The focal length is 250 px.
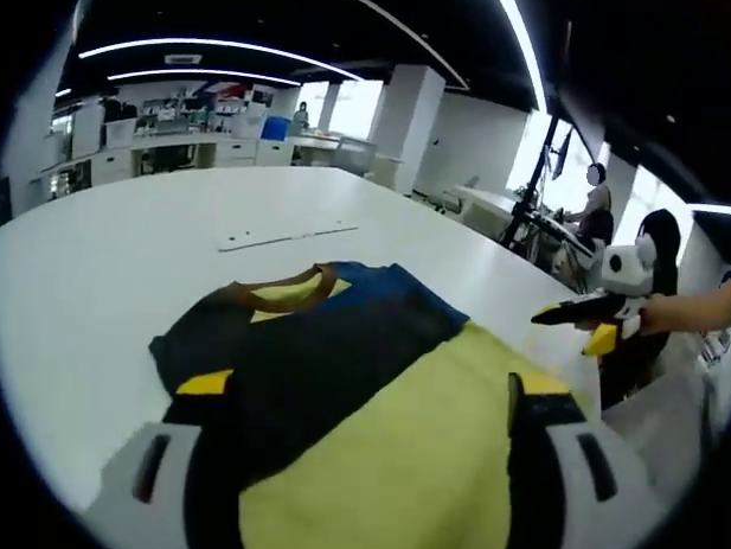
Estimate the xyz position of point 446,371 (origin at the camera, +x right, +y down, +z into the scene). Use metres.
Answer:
(0.084, 0.102, 0.239)

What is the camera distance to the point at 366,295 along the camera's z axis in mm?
315

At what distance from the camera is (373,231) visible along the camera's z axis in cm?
52.8

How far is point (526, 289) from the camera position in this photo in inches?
19.10

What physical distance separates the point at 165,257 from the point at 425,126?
4.866m

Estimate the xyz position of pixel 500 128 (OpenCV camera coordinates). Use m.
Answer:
(2.694, -2.920, 3.847)

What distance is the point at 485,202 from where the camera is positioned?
77.71 inches

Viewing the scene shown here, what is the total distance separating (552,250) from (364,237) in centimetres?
220.3

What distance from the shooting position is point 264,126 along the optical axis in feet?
6.710

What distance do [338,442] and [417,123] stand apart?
473.6cm

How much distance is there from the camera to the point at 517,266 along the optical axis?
610 mm

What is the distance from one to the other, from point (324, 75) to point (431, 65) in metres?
3.500

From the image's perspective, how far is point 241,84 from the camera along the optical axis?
4.720 metres

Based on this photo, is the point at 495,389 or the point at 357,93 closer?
the point at 495,389

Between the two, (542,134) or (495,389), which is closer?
(495,389)

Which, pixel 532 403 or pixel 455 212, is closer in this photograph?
pixel 532 403

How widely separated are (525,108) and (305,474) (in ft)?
18.652

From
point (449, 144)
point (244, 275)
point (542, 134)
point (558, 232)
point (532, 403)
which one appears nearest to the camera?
point (532, 403)

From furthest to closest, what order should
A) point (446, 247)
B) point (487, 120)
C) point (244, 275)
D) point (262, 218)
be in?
point (487, 120), point (446, 247), point (262, 218), point (244, 275)

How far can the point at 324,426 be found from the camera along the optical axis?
16.2cm

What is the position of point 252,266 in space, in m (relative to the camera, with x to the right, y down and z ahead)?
(-0.154, -0.011, 0.317)

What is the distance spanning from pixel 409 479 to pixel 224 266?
31.9cm

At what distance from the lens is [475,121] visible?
4124 mm
